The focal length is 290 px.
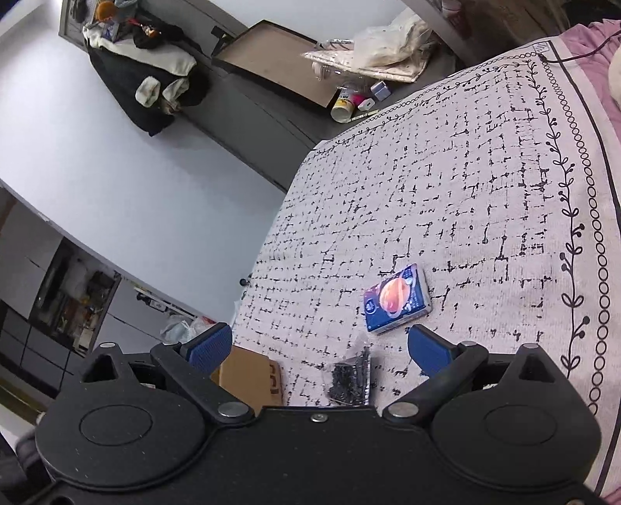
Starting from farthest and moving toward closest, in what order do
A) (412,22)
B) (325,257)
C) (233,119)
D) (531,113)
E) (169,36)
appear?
(233,119), (169,36), (412,22), (325,257), (531,113)

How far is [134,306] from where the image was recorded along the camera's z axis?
2.099 metres

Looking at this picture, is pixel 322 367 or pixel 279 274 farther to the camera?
pixel 279 274

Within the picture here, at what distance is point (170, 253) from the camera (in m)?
1.319

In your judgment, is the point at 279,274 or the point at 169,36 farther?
the point at 169,36

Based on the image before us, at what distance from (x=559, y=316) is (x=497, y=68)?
384 millimetres

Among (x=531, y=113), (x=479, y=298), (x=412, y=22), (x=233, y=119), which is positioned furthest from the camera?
(x=233, y=119)

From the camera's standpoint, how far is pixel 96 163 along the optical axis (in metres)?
1.072

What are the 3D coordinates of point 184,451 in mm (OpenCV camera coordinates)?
(-25, 36, 40)

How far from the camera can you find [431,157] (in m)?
0.368

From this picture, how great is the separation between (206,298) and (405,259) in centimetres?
131.6

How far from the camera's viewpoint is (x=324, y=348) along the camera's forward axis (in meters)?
0.353

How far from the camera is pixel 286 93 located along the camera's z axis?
745mm

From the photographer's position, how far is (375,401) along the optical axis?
248mm

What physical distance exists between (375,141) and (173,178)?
4.041 feet

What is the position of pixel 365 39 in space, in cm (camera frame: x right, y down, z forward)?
(12.8, -60.2, 63.4)

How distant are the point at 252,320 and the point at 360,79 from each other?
0.674m

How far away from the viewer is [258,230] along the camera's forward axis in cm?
166.6

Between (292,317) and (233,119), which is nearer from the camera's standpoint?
(292,317)

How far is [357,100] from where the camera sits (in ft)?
2.472

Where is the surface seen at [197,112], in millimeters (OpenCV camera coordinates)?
(-664, -790, 1349)

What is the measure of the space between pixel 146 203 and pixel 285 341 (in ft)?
4.007

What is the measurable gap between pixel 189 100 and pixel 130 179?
19.30 inches
